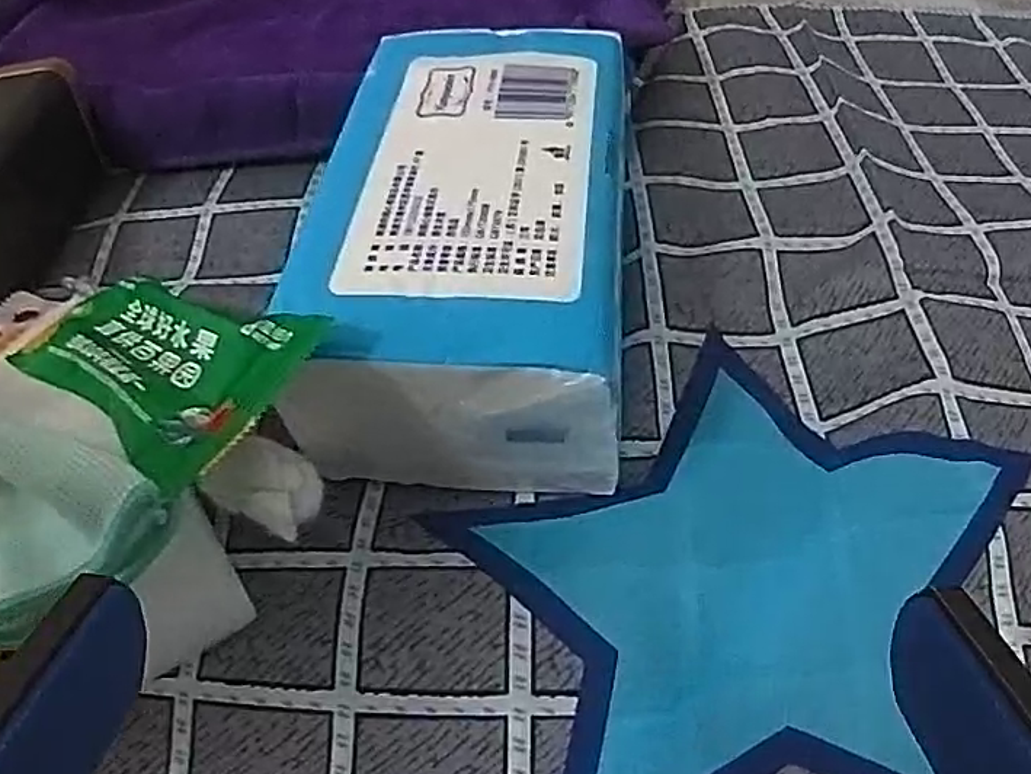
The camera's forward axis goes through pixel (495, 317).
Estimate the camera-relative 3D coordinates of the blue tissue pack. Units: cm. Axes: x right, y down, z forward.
(-1.4, -3.1, 24.2)
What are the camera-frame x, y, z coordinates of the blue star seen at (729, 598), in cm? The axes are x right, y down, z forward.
(5.4, 6.7, 21.6)
